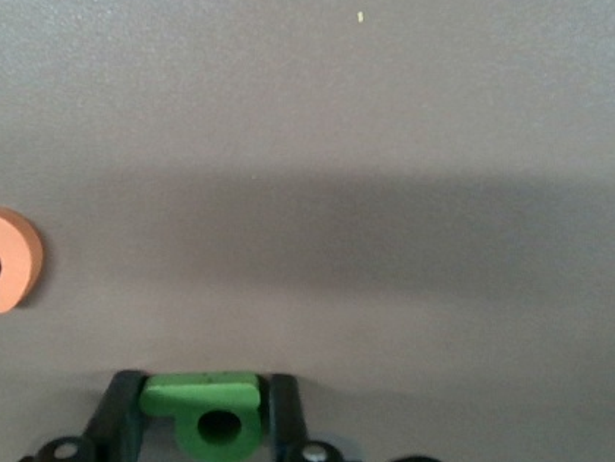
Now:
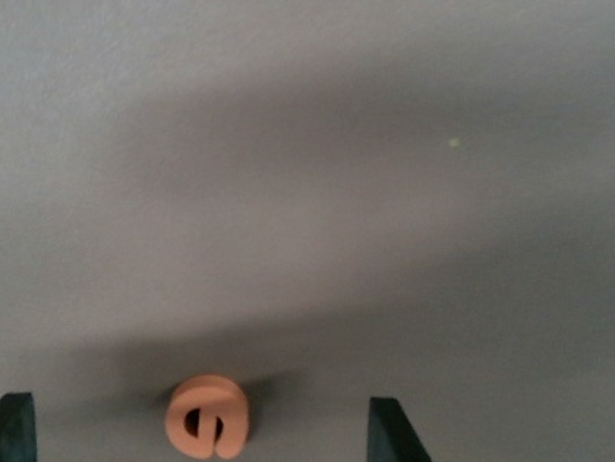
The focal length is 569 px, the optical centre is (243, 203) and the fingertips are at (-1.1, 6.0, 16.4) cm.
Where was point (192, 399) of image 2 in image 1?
out of view
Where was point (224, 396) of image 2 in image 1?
[13, 234]
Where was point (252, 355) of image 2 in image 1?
[67, 201]
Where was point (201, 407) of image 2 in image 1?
out of view
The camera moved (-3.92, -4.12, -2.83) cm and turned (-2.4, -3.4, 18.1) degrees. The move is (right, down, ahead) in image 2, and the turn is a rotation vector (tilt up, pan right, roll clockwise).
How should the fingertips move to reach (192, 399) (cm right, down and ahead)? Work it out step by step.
Same point in image 1: out of view, so can't triangulate
Depth by eye ≈ 17.2 cm
Right of the camera = (x − centre x) × depth ÷ focal length = (192 − 243) × 17.2 ÷ 569 = -1.5 cm
Down from the camera = (y − centre y) × depth ÷ focal length = (399 − 203) × 17.2 ÷ 569 = 5.9 cm
Offset = (right, down, depth) − fingertips = (-1.5, 5.9, 17.2) − (-1.1, 6.0, 16.4) = (-0.4, -0.1, 0.8) cm
If I closed now, would that point be between the fingertips? maybe
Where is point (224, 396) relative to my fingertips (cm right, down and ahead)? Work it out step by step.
Same point in image 1: (13, 234)
Lens distortion: small
Without the rotation = (13, 234) rotated by (2.4, 3.4, -18.1) degrees = (68, 273)
Disparity in x = 68 − 224 = -156 px
Pixels from centre = 68 − 243 = -175 px
Depth = (focal length × move right − pixels from centre × move ahead) ÷ disparity = (569 × (-3.92) − (-175) × (-2.83)) ÷ (-156) = (-2230.48 − 495.25) ÷ (-156) = -2725.73 ÷ (-156) = 17.5 cm
Right of the camera = (x − centre x) × depth ÷ focal length = (224 − 243) × 17.5 ÷ 569 = -0.6 cm
Down from the camera = (y − centre y) × depth ÷ focal length = (396 − 203) × 17.5 ÷ 569 = 5.9 cm
Offset = (right, down, depth) − fingertips = (-0.6, 5.9, 17.5) − (-1.1, 6.0, 16.4) = (0.5, -0.1, 1.1) cm
If I closed now, would that point be between the fingertips? maybe
